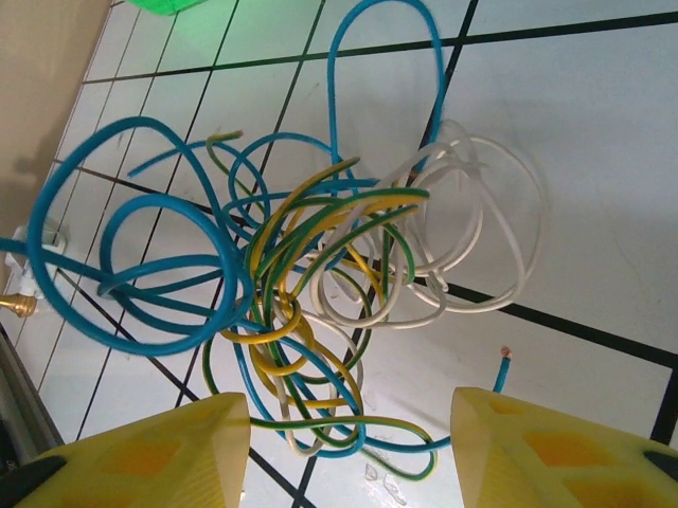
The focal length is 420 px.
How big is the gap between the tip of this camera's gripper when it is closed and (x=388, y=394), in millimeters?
67

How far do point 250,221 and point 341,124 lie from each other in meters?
0.068

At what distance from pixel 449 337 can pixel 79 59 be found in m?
0.633

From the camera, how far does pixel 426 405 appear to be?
5.74 inches

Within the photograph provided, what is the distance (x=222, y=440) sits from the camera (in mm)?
77

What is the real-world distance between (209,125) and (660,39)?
0.248 m

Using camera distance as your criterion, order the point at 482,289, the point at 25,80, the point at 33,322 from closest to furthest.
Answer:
the point at 482,289 < the point at 33,322 < the point at 25,80

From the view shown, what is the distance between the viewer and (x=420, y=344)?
6.02 inches

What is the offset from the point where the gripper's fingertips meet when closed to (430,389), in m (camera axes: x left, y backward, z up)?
(-0.030, -0.053, -0.012)

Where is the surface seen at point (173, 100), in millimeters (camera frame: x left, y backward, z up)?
(133, -334, 127)

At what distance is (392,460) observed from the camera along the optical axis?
0.148 metres

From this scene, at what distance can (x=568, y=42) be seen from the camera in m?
0.145

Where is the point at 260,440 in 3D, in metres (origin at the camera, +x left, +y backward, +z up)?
(0.036, -0.190, -0.083)

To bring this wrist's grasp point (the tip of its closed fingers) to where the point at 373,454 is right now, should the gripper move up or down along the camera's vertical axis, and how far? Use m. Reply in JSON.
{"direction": "down", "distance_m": 0.038}

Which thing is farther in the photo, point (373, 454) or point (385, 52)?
point (385, 52)

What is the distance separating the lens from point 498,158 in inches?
5.94

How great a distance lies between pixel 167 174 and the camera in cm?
30.9

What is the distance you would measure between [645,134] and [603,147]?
0.011 m

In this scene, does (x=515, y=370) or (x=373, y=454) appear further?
(x=373, y=454)

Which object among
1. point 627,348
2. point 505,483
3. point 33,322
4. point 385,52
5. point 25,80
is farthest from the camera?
point 25,80

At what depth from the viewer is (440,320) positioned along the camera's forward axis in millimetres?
151

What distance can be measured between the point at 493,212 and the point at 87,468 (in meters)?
0.133

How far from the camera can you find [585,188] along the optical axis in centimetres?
13.1

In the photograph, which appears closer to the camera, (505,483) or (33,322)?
(505,483)

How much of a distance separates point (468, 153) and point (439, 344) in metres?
0.070

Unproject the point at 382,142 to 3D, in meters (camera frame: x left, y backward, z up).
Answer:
(-0.020, -0.187, 0.052)

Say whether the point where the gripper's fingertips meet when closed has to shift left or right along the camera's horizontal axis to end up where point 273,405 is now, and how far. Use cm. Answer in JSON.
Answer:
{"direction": "left", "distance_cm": 3.2}
